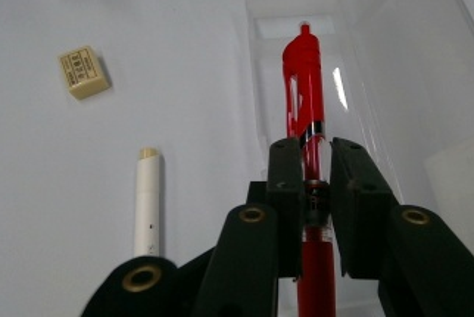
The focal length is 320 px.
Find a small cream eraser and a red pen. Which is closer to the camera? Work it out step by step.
Small cream eraser: at (86, 81), depth ≈ 21.2 cm
Red pen: at (301, 55), depth ≈ 11.3 cm
Depths: 11.3 < 21.2
Closer to the camera: red pen
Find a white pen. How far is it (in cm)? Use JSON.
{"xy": [146, 186], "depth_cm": 18.3}
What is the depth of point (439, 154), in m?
0.155
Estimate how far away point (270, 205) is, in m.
0.070
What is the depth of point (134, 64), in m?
0.235
